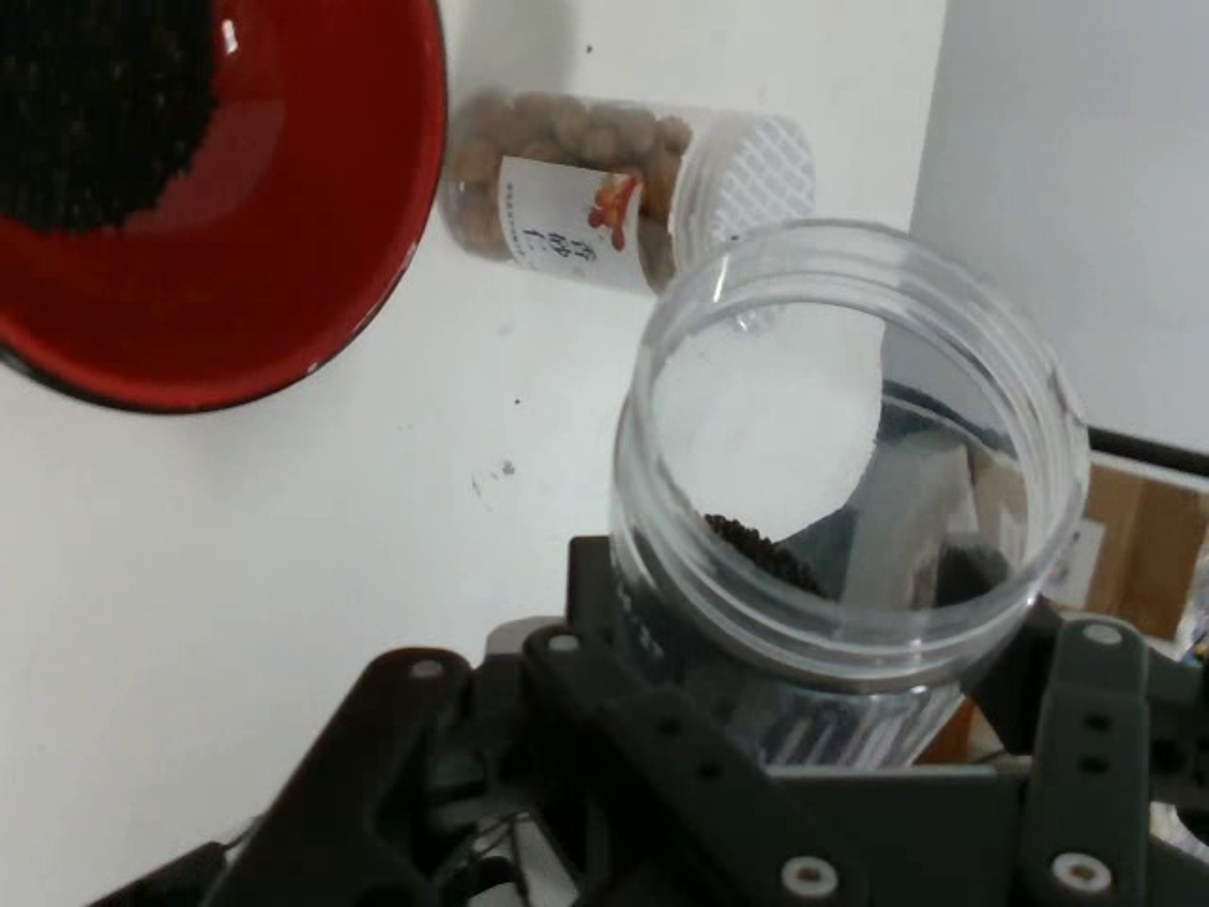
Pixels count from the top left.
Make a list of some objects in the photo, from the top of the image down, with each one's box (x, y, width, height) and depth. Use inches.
1. red bowl: [0, 0, 446, 412]; 13.1 in
2. plastic jar with nuts: [440, 93, 374, 200]; 14.3 in
3. brown cardboard box: [1047, 465, 162, 174]; 47.8 in

